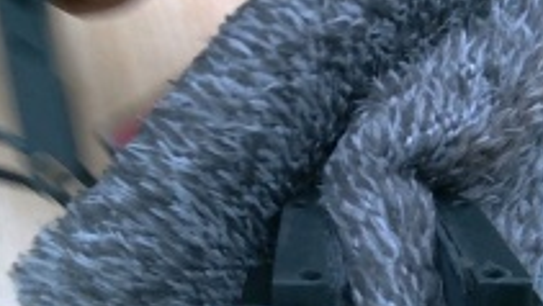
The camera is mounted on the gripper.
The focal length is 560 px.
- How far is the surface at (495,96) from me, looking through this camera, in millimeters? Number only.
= 86
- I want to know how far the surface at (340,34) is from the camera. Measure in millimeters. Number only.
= 88
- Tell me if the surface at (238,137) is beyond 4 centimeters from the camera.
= Yes
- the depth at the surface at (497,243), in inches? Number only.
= 3.1
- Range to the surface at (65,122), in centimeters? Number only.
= 11.0
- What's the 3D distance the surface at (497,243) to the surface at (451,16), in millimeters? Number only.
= 37
